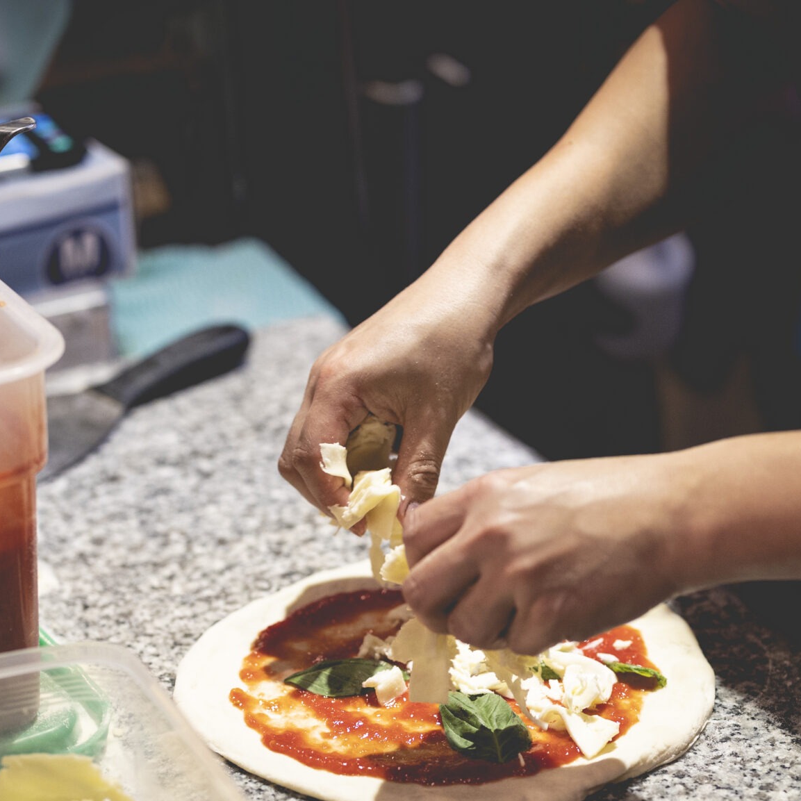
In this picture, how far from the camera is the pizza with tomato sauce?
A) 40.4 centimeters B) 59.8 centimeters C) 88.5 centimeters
C
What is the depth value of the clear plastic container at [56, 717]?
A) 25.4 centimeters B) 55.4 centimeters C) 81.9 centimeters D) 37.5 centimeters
C
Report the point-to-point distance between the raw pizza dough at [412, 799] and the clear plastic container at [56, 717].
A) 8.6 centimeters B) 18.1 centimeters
B
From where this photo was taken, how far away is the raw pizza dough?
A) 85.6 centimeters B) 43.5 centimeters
A
